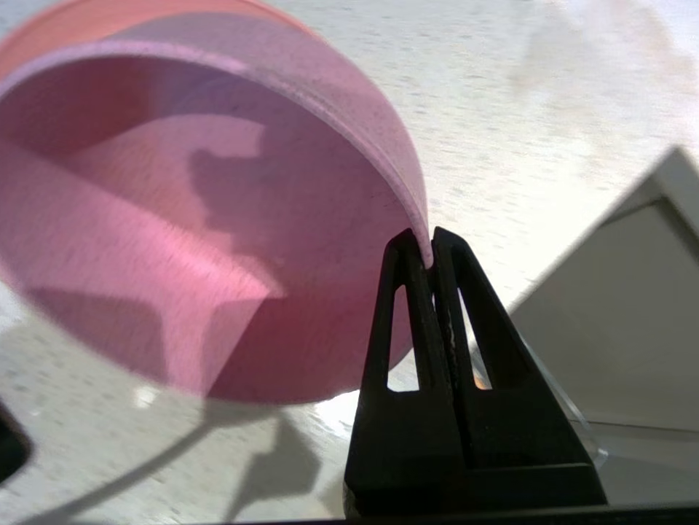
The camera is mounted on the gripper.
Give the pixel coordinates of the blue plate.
I can't see the blue plate here.
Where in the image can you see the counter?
(546, 110)
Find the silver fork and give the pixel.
I can't tell, because I don't see any silver fork.
